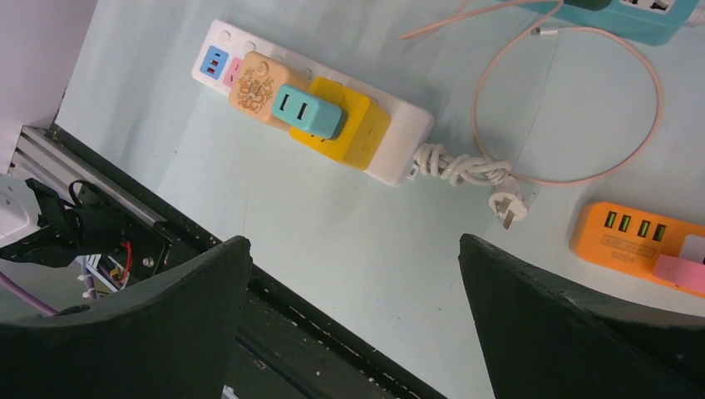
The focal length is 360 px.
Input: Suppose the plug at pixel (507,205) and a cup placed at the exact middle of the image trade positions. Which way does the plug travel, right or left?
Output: left
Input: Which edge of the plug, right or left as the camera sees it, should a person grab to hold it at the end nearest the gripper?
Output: left
